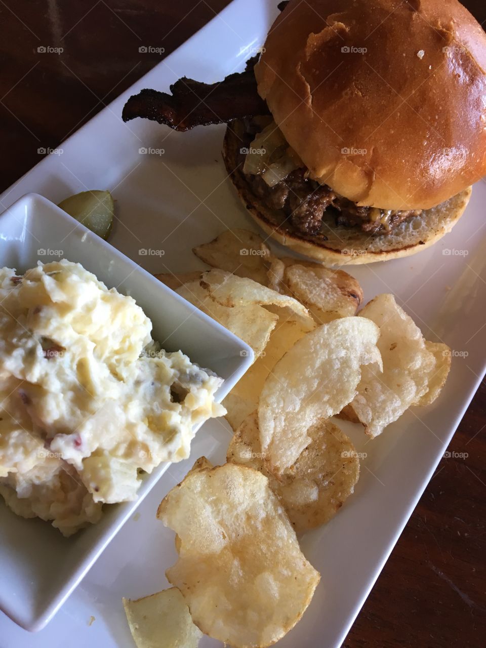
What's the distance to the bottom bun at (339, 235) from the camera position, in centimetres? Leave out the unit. 32.9
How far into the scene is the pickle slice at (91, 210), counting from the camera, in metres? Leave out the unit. 0.314
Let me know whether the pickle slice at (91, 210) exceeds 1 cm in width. yes
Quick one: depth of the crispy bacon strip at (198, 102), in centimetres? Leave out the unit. 32.2
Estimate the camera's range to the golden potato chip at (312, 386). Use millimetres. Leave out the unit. 293
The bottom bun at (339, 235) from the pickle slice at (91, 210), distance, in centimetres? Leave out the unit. 10.8
